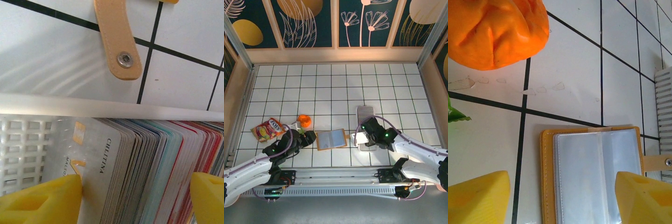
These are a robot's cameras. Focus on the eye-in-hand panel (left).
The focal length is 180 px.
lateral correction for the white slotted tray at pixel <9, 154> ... left: 7 cm
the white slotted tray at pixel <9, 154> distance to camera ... 11 cm
